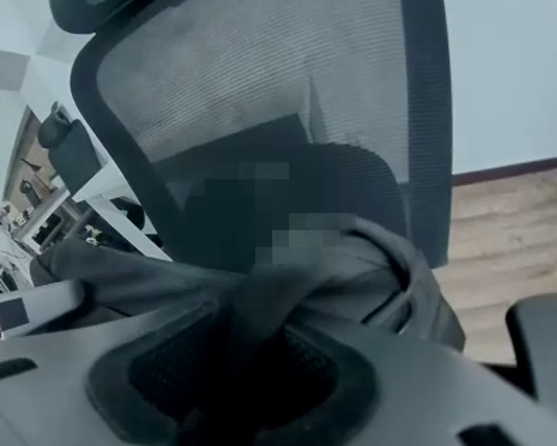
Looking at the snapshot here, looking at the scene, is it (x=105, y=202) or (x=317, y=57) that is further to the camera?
(x=105, y=202)

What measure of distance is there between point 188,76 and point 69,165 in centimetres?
111.6

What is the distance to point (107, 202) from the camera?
1.984ft

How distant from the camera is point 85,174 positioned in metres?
0.770

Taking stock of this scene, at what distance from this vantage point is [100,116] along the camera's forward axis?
0.773ft

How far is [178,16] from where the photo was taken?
163mm

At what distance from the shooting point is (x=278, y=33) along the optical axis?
17.6cm

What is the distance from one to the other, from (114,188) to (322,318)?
59.3 centimetres

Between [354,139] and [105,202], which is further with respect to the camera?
[105,202]

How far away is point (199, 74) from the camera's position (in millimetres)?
208

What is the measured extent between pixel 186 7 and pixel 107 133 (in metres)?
0.224

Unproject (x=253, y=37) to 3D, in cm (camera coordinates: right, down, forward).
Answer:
(-1.9, -20.0, 18.0)

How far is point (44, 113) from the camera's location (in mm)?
633

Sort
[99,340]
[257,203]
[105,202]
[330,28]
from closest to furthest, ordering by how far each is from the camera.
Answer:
1. [99,340]
2. [330,28]
3. [257,203]
4. [105,202]

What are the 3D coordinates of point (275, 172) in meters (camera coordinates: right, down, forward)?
(-0.002, -0.061, 0.256)

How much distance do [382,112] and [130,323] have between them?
0.888ft

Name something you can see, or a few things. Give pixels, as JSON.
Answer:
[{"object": "bag", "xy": [344, 254]}]

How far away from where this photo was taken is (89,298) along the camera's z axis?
12.6 cm
